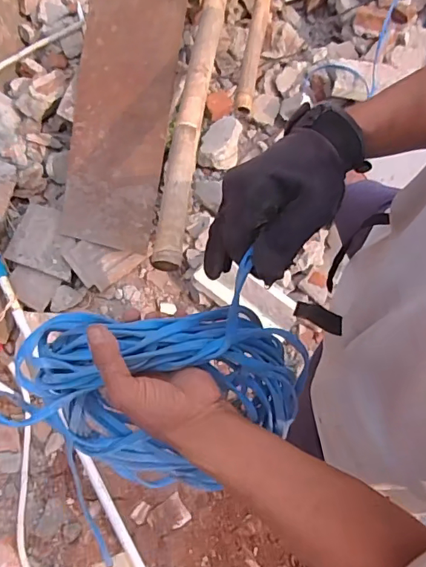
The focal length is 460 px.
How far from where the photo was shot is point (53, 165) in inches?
57.57

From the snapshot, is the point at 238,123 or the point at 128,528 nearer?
the point at 128,528

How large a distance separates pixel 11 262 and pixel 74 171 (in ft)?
1.137

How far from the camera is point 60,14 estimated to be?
1.469 m

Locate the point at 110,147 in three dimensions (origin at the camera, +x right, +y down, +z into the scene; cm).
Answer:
(-30.3, -40.2, 135.9)

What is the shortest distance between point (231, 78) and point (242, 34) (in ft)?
0.618

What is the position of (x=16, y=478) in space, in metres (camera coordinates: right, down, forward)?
(-0.532, 0.529, 1.239)

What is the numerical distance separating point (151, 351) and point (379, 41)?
4.724 feet

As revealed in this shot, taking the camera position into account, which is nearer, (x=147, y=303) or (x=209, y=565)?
(x=209, y=565)

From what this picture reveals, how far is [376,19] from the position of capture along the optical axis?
149.4 centimetres

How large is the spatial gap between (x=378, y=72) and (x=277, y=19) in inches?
17.13

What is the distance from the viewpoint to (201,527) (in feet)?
3.917

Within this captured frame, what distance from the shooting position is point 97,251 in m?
1.417

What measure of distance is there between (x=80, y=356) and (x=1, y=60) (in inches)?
51.85

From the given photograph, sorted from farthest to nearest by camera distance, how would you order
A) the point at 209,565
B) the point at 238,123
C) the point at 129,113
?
the point at 238,123, the point at 129,113, the point at 209,565

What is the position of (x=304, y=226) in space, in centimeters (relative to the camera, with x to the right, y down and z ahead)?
(6.9, -4.4, 35.5)

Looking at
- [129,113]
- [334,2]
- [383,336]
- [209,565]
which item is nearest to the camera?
[383,336]

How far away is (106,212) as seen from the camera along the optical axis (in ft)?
4.506

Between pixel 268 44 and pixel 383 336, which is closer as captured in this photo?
pixel 383 336

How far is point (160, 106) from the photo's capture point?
1.350 m

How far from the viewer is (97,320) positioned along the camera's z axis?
1.438ft

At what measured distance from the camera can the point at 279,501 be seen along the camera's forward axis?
37.2 cm

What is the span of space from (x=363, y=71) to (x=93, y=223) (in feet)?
3.123
